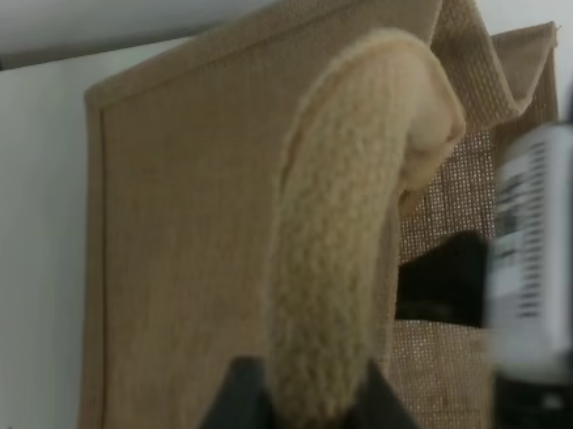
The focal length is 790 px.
Between the spot at pixel x=113, y=35 and the spot at pixel x=262, y=415, the one closer to the camera is the spot at pixel x=262, y=415.
The direct distance between the spot at pixel x=113, y=35 and the spot at pixel x=262, y=415 works out to 34.1 cm.
From the lens, the spot at pixel x=55, y=89 is about 40.0 cm away.
The distance from the camera to the spot at pixel x=38, y=110 is 39.7 cm.
The spot at pixel x=8, y=126 lies at roughly 39.3 cm from the camera.
